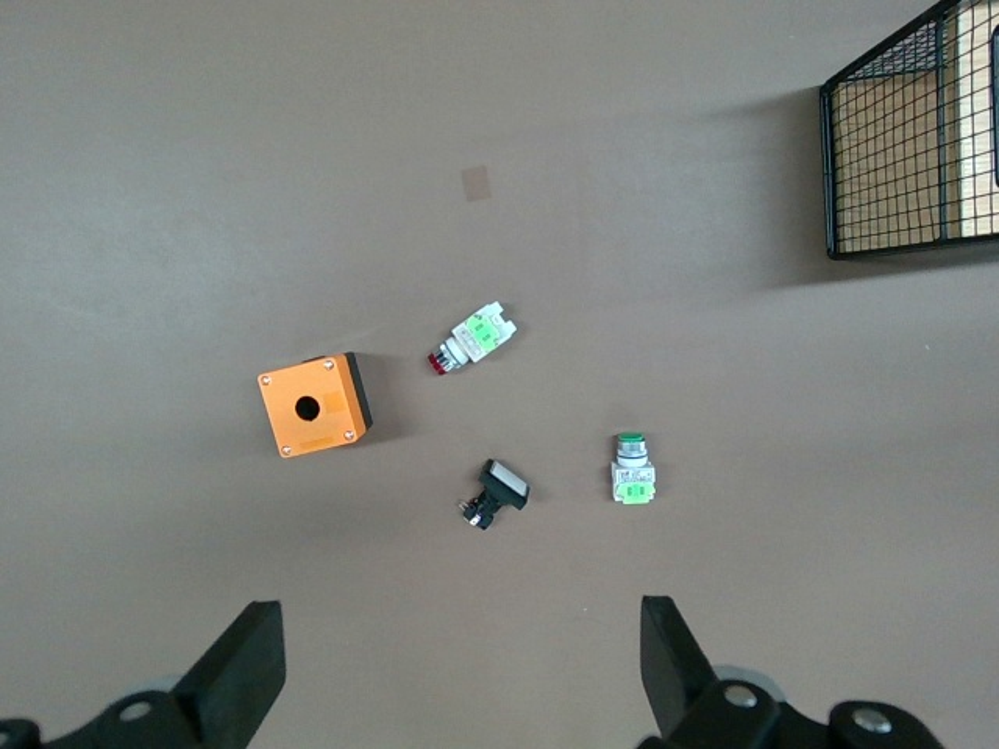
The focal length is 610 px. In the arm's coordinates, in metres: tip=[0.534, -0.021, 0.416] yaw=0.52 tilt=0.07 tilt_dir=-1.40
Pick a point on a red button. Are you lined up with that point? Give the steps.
Red button: at (472, 337)
Going straight down, the gripper lands at: (504, 378)
Offset right in the picture ~ -0.028 m
Offset up in the picture ~ 0.041 m
Picture right, in the arm's axes = (cos(yaw), sin(yaw)) = (cos(0.52), sin(0.52)) = (0.868, 0.497)
Picture up, in the arm's axes = (-sin(yaw), cos(yaw)) = (-0.497, 0.868)
Move = offset right * picture right + offset up * picture up = -0.028 * (0.868, 0.497) + 0.041 * (-0.497, 0.868) = (-0.045, 0.022) m
Goal = tip + move = (0.534, -0.021) + (-0.045, 0.022) = (0.489, 0.001) m
Length of the move = sqrt((-0.045)**2 + 0.022**2) = 0.050 m
Lined up (within 0.02 m)? 0.050 >= 0.02, so no
